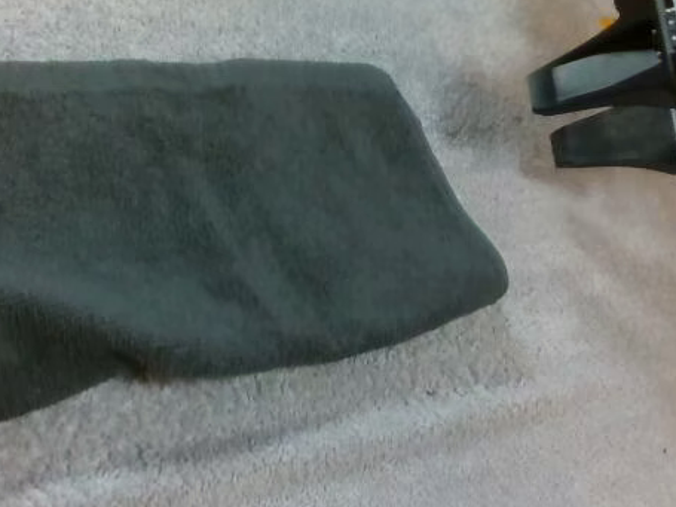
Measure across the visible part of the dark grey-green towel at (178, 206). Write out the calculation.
Actual size ≈ 12.9 cm
Edge pixels: (178, 64), (178, 376)
Apparent size = 376 - 64 = 312 px
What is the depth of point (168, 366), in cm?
33.9
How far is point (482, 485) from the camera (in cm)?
41.5
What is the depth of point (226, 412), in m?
0.347
